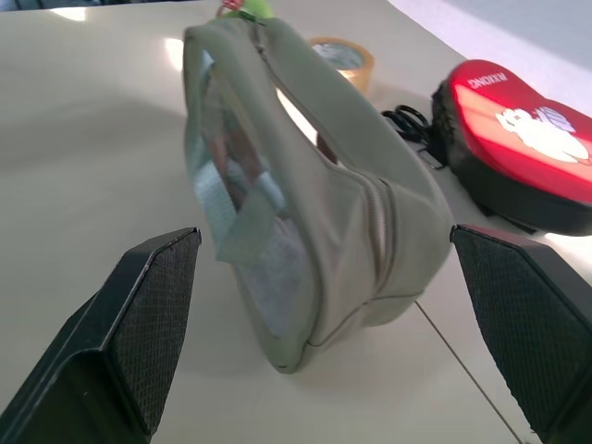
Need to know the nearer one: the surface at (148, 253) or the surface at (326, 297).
Closer: the surface at (148, 253)

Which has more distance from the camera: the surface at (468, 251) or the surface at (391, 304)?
It's the surface at (391, 304).

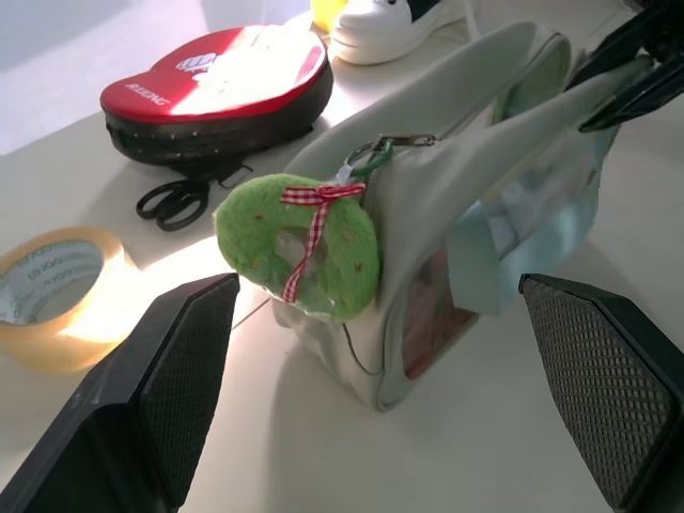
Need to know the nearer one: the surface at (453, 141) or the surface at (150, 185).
Closer: the surface at (453, 141)

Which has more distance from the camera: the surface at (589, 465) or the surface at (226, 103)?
It's the surface at (226, 103).

